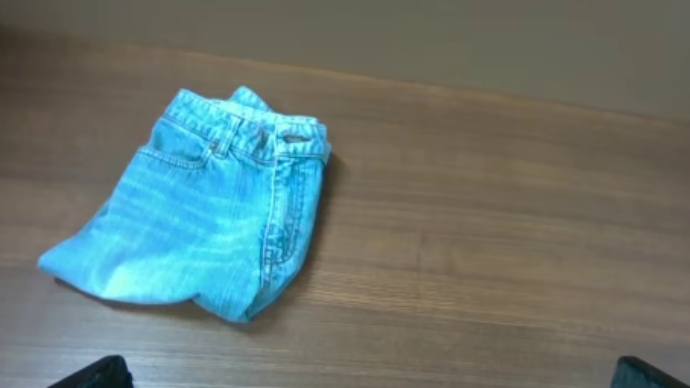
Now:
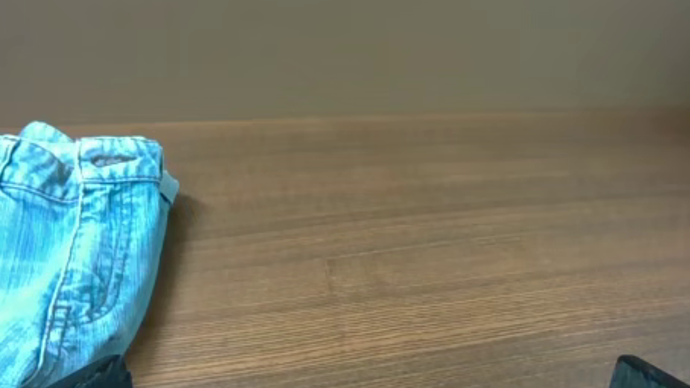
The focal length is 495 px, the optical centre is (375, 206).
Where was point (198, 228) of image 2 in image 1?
[339, 187]
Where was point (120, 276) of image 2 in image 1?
[297, 230]
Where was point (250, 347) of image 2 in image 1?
[362, 289]
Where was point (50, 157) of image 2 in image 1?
[258, 130]
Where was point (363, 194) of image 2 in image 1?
[460, 180]
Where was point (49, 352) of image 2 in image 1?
[265, 279]
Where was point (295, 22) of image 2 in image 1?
[443, 14]
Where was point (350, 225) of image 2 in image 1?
[443, 209]
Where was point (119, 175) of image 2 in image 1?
[299, 152]
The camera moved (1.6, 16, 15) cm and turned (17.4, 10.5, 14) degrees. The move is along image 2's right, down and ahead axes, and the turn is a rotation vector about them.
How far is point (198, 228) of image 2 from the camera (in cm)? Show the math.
Same point in image 1: (339, 187)
Lens distortion: small
With the camera's turn undone = (339, 187) rotated by (-17.4, -10.5, -14) degrees = (258, 363)
Disparity in y = 363 - 228 = 135 px
Pixels from centre = 363 - 206 = 157 px
Depth = (focal length * move down - pixels from centre * move ahead) / disparity = (495 * 16 - 157 * 15) / 135 = (7920 - 2355) / 135 = 5565 / 135 = 41.2 cm
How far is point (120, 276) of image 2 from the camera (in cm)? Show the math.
Same point in image 1: (297, 230)
Lens distortion: small
With the camera's turn undone = (297, 230) rotated by (-17.4, -10.5, -14) degrees = (220, 425)
Disparity in y = 425 - 276 = 149 px
Pixels from centre = 425 - 206 = 219 px
Depth = (focal length * move down - pixels from centre * move ahead) / disparity = (495 * 16 - 219 * 15) / 149 = (7920 - 3285) / 149 = 4635 / 149 = 31.1 cm
